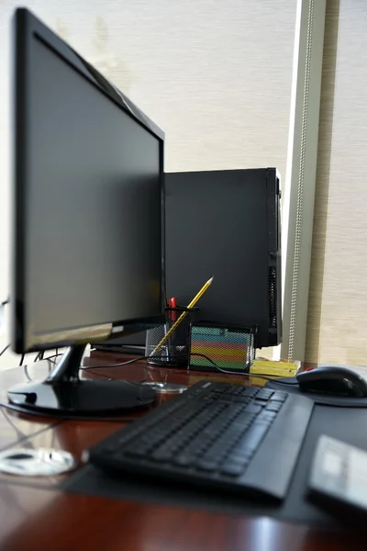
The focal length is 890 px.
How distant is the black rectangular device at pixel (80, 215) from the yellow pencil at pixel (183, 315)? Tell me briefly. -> Around 447 millimeters.
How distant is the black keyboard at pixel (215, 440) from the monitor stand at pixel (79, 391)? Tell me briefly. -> Around 273 millimeters.
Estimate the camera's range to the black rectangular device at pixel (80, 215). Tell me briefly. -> 1092 millimeters, roughly.
